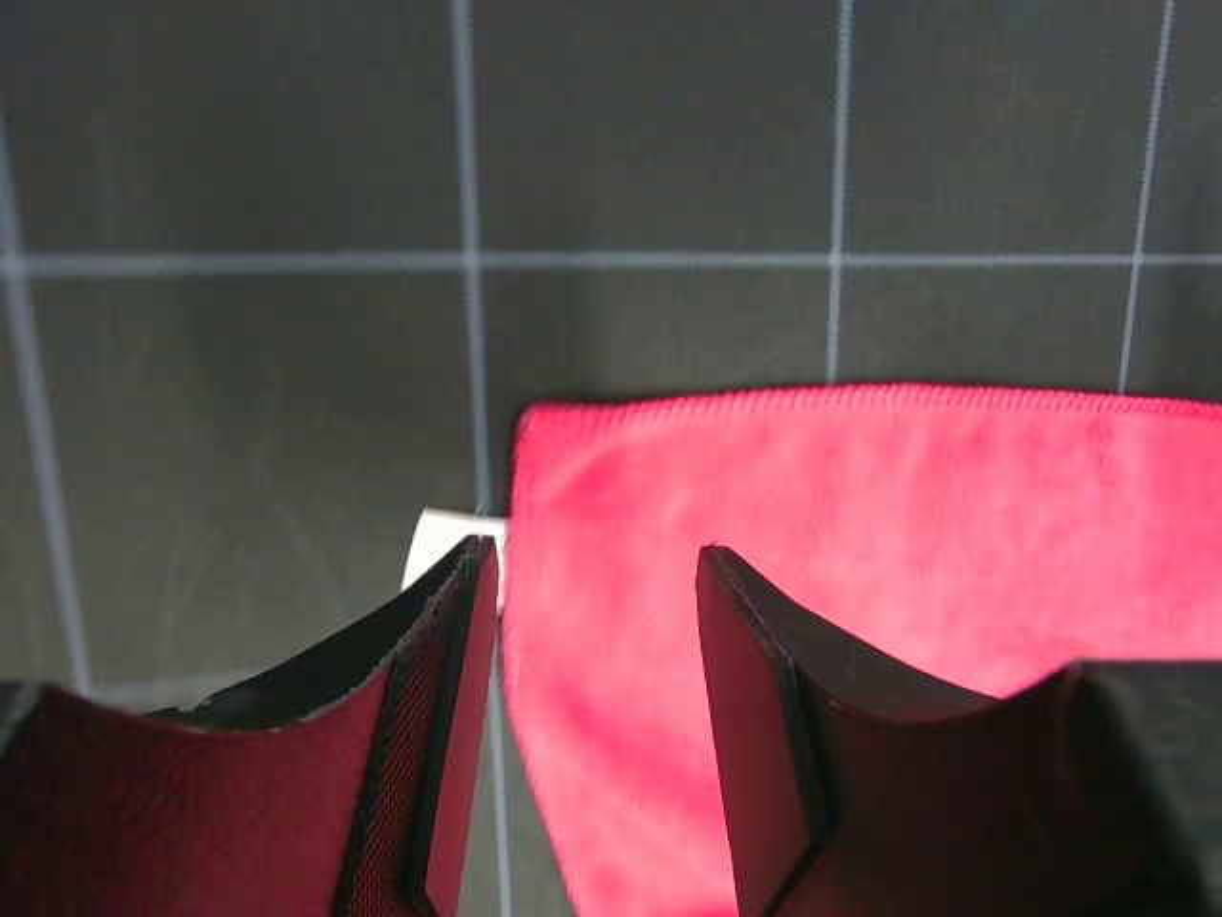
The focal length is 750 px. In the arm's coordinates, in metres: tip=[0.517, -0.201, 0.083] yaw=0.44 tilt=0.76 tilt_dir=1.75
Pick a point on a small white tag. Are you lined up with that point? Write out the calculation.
Small white tag: at (440, 530)
Going straight down, the gripper lands at: (545, 496)
Gap right in the image ≈ -0.029 m
Gap up in the image ≈ -0.008 m
Image right, in the arm's axes = (cos(yaw), sin(yaw)) = (cos(0.44), sin(0.44)) = (0.905, 0.426)
Image up, in the arm's axes = (-sin(yaw), cos(yaw)) = (-0.426, 0.905)
Move = gap right × image right + gap up × image up = -0.029 × (0.905, 0.426) + (-0.008) × (-0.426, 0.905) = (-0.023, -0.020) m
Goal = tip + move = (0.517, -0.201) + (-0.023, -0.020) = (0.494, -0.221) m
Distance to move = √((-0.023)² + (-0.020)²) = 0.030 m
Lined up (within 0.02 m)? 0.030 ≥ 0.02, so no
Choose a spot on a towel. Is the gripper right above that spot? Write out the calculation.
Towel: at (999, 535)
Going straight down, the gripper lands at: (545, 496)
Gap right in the image ≈ 0.151 m
Gap up in the image ≈ -0.020 m
Image right, in the arm's axes = (cos(yaw), sin(yaw)) = (cos(0.44), sin(0.44)) = (0.905, 0.426)
Image up, in the arm's axes = (-sin(yaw), cos(yaw)) = (-0.426, 0.905)
Move = gap right × image right + gap up × image up = 0.151 × (0.905, 0.426) + (-0.020) × (-0.426, 0.905) = (0.145, 0.046) m
Goal = tip + move = (0.517, -0.201) + (0.145, 0.046) = (0.662, -0.155) m
Distance to move = √(0.145² + 0.046²) = 0.152 m
Lined up (within 0.02 m)? 0.152 ≥ 0.02, so no
